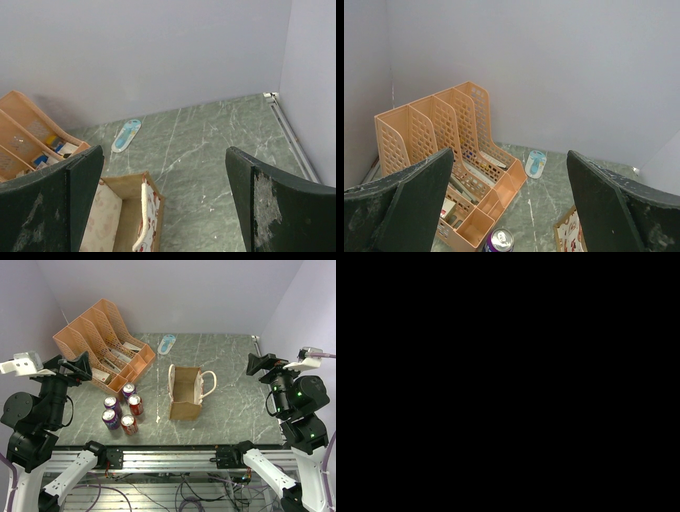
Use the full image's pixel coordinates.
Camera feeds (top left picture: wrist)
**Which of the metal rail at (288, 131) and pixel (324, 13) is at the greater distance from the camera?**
I'd go with the metal rail at (288, 131).

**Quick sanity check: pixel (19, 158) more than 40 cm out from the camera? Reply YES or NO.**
YES.

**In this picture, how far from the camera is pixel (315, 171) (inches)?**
It's roughly 22.7 in from the lens.

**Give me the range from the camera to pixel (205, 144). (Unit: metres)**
About 0.697 m from the camera.

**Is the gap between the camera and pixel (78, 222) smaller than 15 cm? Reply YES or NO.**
YES.

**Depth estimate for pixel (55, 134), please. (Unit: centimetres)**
87.6 cm from the camera.

